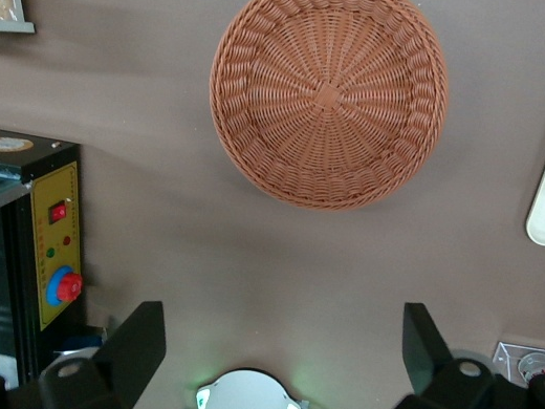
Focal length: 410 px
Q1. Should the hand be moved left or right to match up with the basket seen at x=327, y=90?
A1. Hmm, right.

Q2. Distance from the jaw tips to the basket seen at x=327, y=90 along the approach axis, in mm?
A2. 401 millimeters along the approach axis.

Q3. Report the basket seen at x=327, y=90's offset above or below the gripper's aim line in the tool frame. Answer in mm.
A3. It's 104 millimeters up in the gripper's frame.

